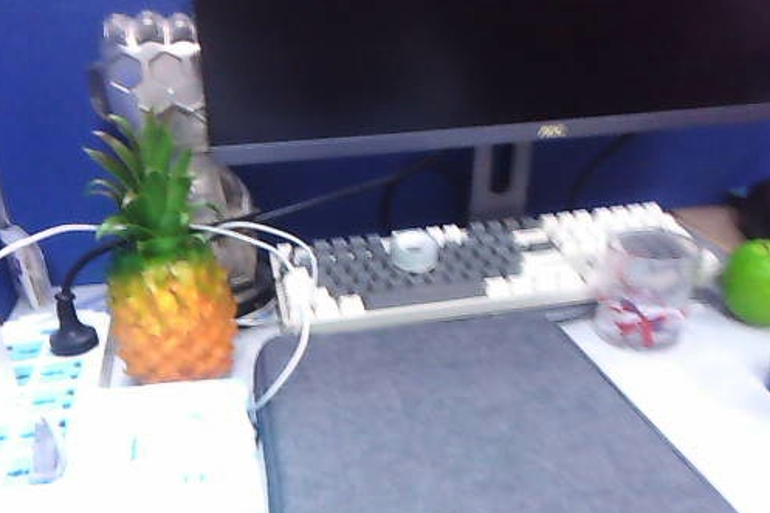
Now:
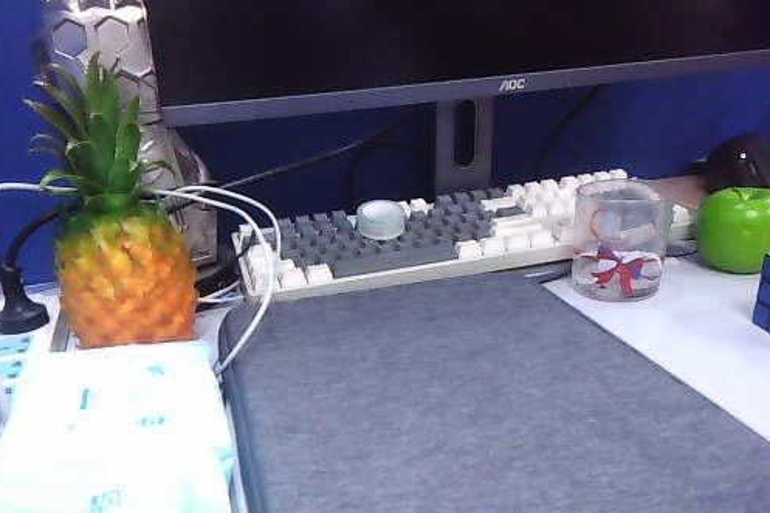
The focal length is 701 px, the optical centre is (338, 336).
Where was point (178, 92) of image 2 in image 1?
[228, 130]
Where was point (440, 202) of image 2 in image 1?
[473, 230]
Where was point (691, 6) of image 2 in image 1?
[740, 56]
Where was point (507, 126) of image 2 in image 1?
[546, 154]
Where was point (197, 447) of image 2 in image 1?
[234, 512]
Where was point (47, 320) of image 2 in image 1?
[96, 343]
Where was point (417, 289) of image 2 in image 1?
[444, 331]
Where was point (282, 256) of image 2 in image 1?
[317, 283]
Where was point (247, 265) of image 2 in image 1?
[283, 291]
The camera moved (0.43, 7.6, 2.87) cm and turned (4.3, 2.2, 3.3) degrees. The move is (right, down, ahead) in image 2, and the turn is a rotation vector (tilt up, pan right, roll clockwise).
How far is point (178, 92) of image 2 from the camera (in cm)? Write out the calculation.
Same point in image 1: (228, 130)
Lens distortion: small
With the camera's turn undone = (228, 130) rotated by (-4.3, -2.2, -3.3) degrees = (192, 192)
Shift in y = 192 − 92 = 100 px
Pixels from centre = 192 − 336 = -144 px
Depth = (focal length × move down − pixels from centre × move ahead) / shift = (701 × 7.6 − (-144) × 2.87) / 100 = (5327.6 − (-413.28)) / 100 = 5740.88 / 100 = 57.4 cm
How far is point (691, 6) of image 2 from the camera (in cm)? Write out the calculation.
Same point in image 1: (740, 56)
Lens distortion: small
With the camera's turn undone = (740, 56) rotated by (-4.3, -2.2, -3.3) degrees = (680, 100)
Shift in y = 100 − 6 = 94 px
Pixels from centre = 100 − 336 = -236 px
Depth = (focal length × move down − pixels from centre × move ahead) / shift = (701 × 7.6 − (-236) × 2.87) / 94 = (5327.6 − (-677.32)) / 94 = 6004.92 / 94 = 63.9 cm
